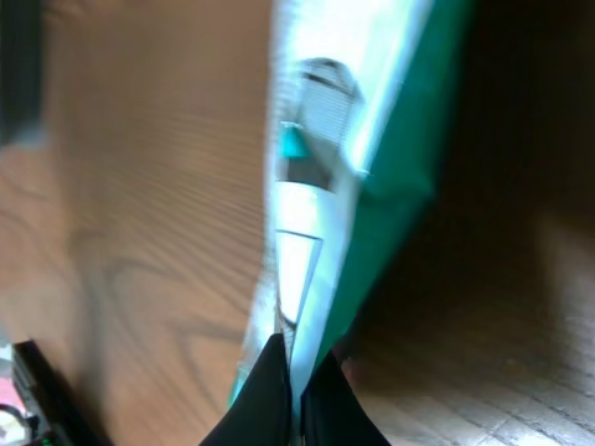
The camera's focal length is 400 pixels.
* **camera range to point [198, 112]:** 9.2 inches
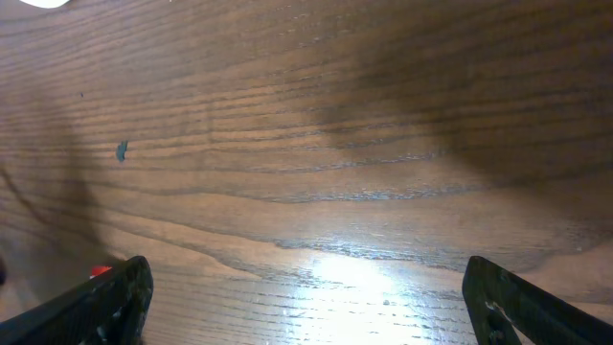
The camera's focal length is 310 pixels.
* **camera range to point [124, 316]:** 3.4 inches
